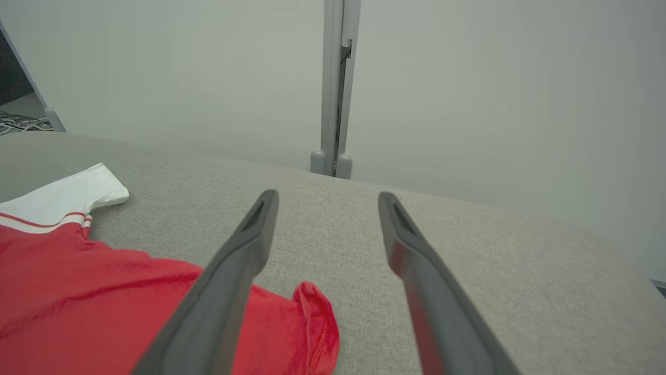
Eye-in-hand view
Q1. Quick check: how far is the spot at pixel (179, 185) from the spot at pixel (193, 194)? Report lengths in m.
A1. 0.031

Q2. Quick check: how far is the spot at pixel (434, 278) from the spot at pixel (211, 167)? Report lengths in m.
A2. 0.371

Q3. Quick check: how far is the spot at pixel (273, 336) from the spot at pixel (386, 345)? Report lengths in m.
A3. 0.083

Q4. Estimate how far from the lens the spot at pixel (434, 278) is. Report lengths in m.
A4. 0.069

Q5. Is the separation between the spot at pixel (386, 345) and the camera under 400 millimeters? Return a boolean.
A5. True

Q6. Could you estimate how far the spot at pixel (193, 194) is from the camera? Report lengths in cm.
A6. 31.4

